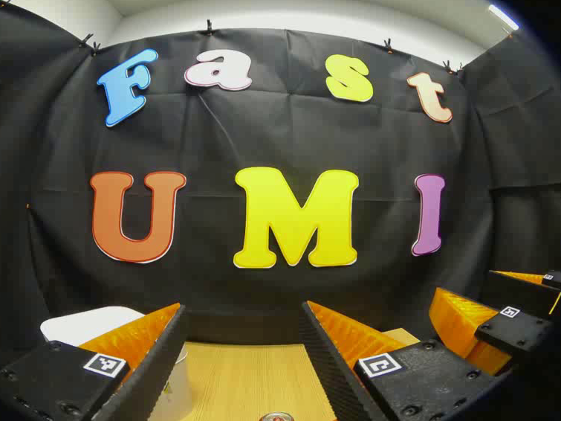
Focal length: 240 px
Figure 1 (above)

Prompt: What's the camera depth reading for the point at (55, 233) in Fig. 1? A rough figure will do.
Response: Roughly 0.49m.

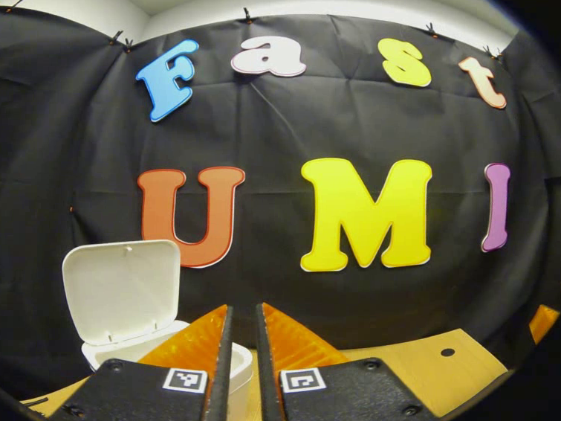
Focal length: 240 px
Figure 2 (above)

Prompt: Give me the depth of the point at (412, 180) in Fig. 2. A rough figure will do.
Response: Roughly 0.52m.

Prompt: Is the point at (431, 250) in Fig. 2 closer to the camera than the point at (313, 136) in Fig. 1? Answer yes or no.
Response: Yes.

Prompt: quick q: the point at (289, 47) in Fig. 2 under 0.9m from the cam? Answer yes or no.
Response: Yes.

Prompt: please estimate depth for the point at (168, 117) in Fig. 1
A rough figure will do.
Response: Roughly 0.60m.

